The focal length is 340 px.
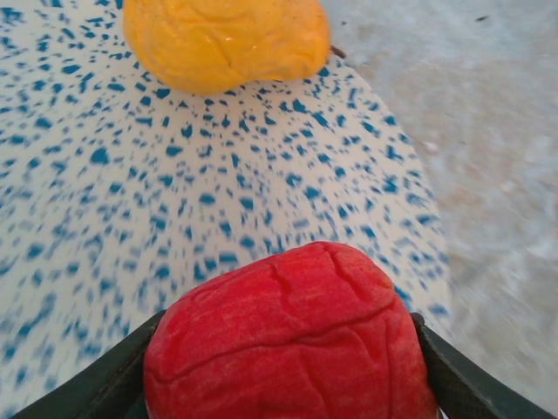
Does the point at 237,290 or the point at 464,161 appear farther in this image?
the point at 464,161

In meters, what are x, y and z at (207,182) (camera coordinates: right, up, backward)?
(-0.031, 0.012, -0.151)

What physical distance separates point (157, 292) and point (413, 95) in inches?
6.91

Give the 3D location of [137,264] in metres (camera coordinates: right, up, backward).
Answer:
(-0.056, -0.021, -0.136)

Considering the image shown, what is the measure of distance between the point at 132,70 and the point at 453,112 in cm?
18.0

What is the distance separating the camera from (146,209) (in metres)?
0.142

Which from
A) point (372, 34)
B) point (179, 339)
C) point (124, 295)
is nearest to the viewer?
point (179, 339)

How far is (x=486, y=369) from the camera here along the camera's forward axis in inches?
6.54

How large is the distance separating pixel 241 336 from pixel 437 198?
6.19 inches

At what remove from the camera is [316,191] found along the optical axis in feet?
0.531

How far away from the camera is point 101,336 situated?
0.126 metres

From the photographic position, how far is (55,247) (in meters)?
0.130

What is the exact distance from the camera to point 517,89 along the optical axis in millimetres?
224

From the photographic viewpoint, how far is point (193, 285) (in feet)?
0.455

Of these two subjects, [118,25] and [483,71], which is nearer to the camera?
[118,25]

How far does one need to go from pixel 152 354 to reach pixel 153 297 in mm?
74

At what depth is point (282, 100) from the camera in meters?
0.170
